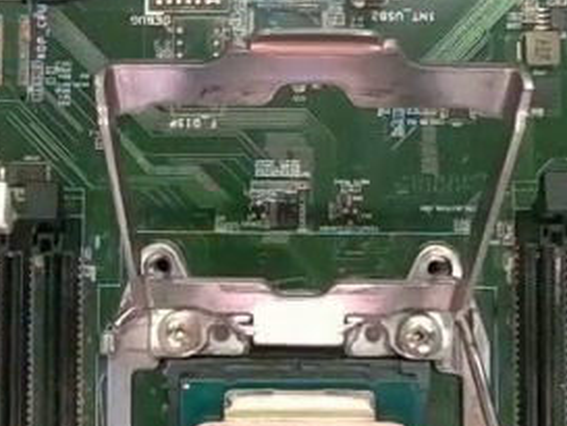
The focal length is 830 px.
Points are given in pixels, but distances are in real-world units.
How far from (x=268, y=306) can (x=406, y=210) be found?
0.034 meters

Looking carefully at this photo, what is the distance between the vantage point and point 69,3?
0.543ft

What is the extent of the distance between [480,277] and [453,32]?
1.96 inches

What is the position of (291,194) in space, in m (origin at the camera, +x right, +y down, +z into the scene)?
(0.002, -0.004, 0.167)

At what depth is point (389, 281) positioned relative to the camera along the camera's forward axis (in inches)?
6.41

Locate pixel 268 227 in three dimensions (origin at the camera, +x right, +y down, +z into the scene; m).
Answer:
(-0.003, 0.003, 0.166)

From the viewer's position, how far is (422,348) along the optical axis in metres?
0.162

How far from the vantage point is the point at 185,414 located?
0.159m

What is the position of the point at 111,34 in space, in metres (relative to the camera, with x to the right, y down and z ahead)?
(-0.035, -0.037, 0.166)

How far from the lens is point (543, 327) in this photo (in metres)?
0.166

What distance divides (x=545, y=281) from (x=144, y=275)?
3.12 inches

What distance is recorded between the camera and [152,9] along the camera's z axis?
16.6 centimetres

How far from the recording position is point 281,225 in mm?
166

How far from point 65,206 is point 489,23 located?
9.3cm

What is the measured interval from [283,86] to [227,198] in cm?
2.5

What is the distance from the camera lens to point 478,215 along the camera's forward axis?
0.541 ft

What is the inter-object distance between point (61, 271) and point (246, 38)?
60 millimetres

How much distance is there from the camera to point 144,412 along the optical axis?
0.164 meters
